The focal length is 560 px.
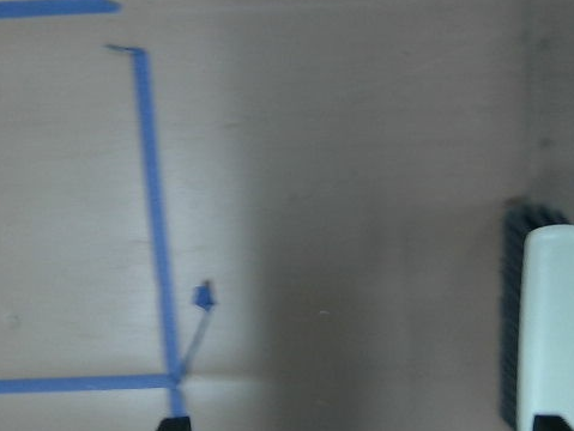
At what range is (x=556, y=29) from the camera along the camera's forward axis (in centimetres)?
32.9

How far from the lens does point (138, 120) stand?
35.4cm

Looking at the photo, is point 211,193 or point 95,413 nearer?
point 211,193

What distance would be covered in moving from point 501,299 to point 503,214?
0.184 ft

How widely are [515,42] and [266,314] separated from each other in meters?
0.231

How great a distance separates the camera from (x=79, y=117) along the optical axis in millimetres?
356

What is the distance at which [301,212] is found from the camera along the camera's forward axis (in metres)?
0.355

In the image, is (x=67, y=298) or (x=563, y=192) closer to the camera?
(x=563, y=192)

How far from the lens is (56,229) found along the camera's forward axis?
1.205 feet

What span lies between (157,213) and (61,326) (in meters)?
0.101

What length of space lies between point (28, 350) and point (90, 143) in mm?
146

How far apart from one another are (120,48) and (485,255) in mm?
262

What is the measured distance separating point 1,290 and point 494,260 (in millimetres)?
322

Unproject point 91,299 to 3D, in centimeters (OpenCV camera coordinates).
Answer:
(-12.8, 5.6, 37.2)

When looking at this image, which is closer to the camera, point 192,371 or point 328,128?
point 328,128

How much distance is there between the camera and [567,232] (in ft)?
0.949

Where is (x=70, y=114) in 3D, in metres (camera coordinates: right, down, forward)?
(-0.134, -0.063, 0.356)

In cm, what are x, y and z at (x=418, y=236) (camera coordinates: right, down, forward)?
(8.5, 1.3, 35.2)

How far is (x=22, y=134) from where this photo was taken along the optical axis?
14.18 inches

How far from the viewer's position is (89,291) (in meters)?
0.372

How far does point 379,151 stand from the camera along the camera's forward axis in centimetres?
34.6
